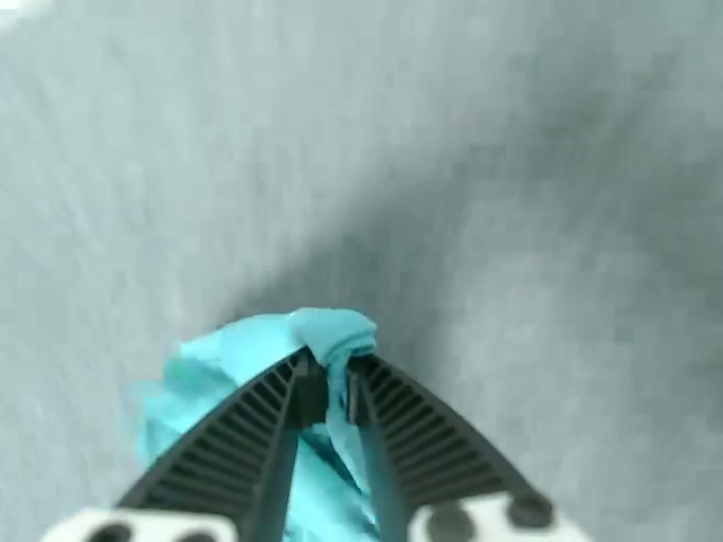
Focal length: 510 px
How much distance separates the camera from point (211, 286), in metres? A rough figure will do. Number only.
0.28
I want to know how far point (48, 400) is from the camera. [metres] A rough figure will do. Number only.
0.30
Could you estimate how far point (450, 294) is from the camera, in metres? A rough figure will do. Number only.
0.25
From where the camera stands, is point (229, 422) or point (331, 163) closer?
point (229, 422)
